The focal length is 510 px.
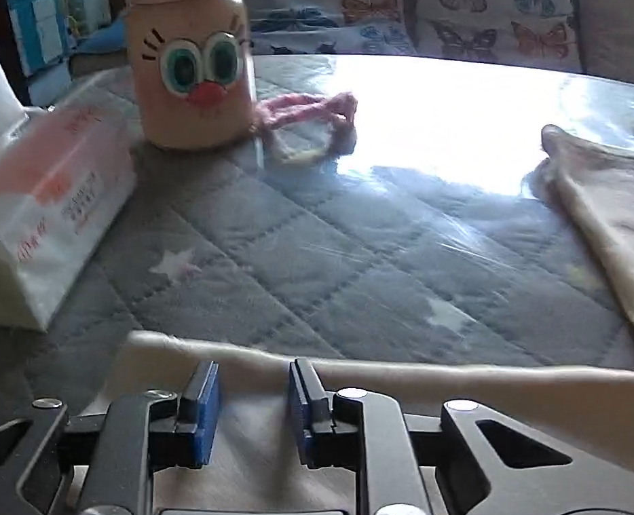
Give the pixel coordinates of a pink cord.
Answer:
(305,115)

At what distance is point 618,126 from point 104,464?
1.502ft

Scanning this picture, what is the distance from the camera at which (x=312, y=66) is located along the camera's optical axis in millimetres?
466

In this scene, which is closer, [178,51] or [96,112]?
[96,112]

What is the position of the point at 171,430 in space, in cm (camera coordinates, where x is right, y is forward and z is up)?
(-2.9, 9.4, -3.5)

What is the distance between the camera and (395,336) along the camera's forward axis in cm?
20.0

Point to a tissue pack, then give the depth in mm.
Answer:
[20,216], 179 mm

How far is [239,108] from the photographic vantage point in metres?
0.320

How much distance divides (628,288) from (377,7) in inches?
60.92

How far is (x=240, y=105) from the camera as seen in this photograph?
31.8 cm

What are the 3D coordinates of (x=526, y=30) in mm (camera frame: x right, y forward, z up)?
(731, 1488, 758)

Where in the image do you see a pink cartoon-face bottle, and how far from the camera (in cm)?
[190,40], 27.6 cm

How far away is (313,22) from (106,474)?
63.05 inches

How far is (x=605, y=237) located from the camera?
23.5 centimetres

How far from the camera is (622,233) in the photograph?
0.244 meters

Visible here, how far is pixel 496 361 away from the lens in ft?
0.618

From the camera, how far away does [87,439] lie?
8.4 cm

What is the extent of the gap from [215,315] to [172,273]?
0.037 m

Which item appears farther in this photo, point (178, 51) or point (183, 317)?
point (178, 51)
